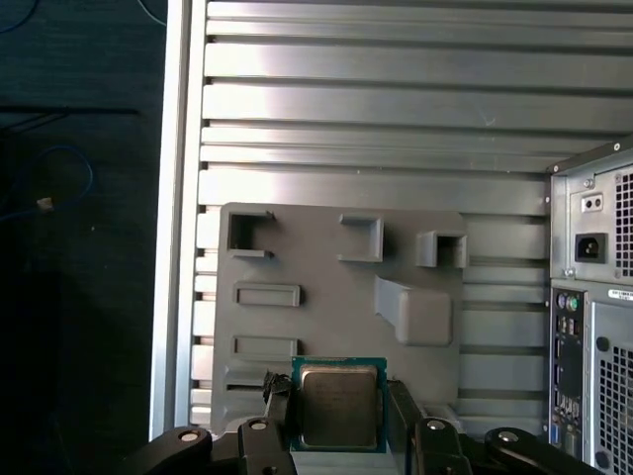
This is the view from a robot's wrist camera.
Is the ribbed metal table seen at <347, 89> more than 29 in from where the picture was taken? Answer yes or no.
no
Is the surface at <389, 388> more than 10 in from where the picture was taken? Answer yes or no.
no
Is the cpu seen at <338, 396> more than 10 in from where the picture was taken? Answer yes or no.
no
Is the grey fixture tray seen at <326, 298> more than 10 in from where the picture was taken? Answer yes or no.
yes
